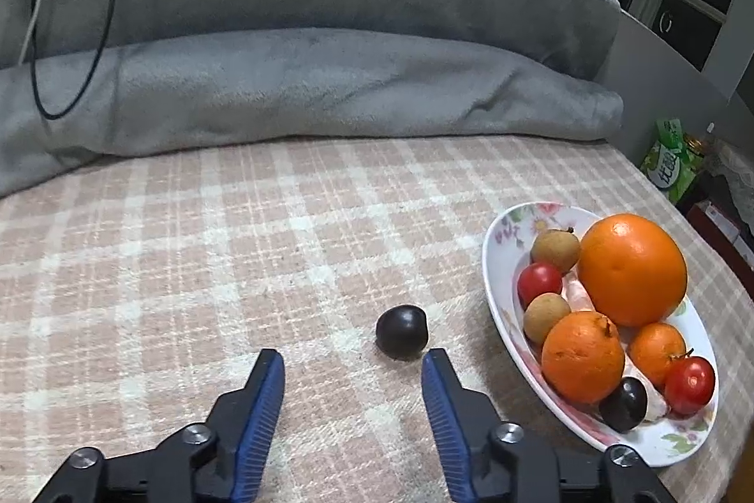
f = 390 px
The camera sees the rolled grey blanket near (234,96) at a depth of 0.23 metres.
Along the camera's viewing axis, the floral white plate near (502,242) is 0.20 metres out.
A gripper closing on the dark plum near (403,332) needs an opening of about 0.02 metres.
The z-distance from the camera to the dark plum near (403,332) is 0.17 metres.
